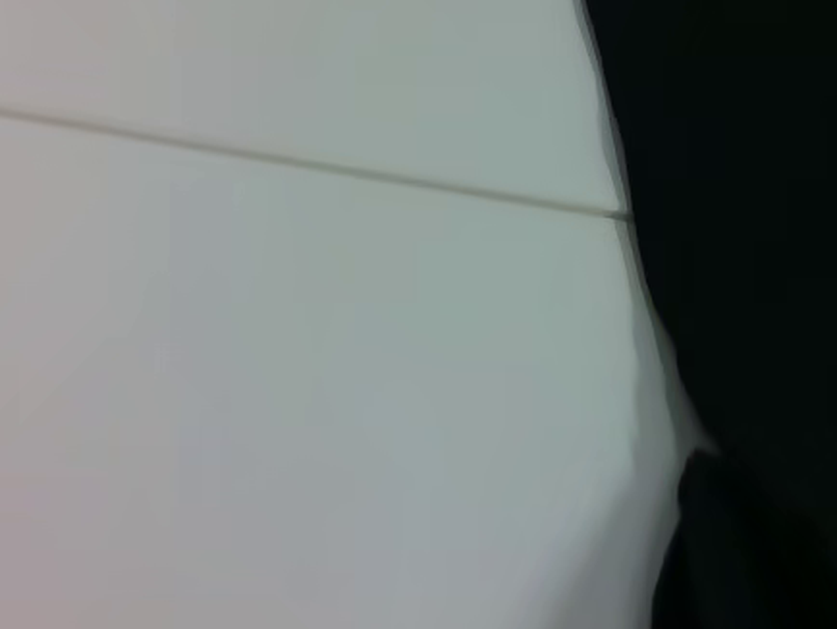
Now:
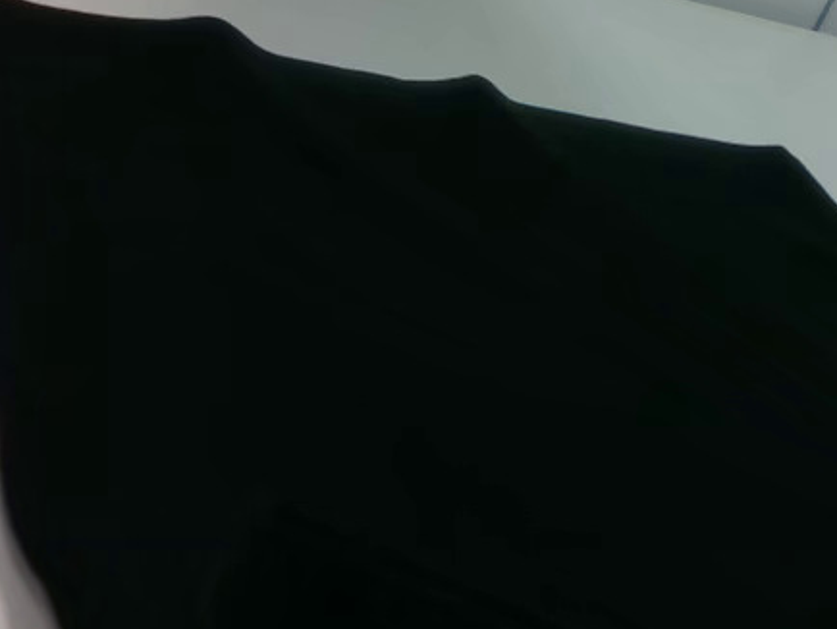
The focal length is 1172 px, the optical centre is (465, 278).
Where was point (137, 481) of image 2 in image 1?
[756, 256]
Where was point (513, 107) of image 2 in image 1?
out of view
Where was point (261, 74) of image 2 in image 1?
out of view
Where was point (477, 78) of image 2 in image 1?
out of view
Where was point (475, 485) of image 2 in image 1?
out of view
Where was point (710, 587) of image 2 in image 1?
out of view
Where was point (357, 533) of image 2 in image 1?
out of view
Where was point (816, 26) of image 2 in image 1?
out of view
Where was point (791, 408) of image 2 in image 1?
out of view
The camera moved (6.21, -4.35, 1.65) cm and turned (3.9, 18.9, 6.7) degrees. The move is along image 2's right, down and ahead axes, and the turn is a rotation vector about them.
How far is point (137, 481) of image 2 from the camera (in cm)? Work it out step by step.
Same point in image 1: (756, 256)
Lens distortion: small
Corrected for the turn = (756, 256) rotated by (-3.9, -18.9, -6.7) degrees = (364, 325)
Shift in x = 364 - 137 = 227 px
Pixels from centre = 364 - 465 = -101 px
Depth = (focal length × move right - pixels from centre × move ahead) / shift = (1172 × 6.21 - (-101) × 1.65) / 227 = (7278.12 - (-166.65)) / 227 = 7444.77 / 227 = 32.8 cm
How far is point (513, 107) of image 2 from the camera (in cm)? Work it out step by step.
Same point in image 1: out of view, so can't triangulate
Estimated depth ≈ 67.4 cm
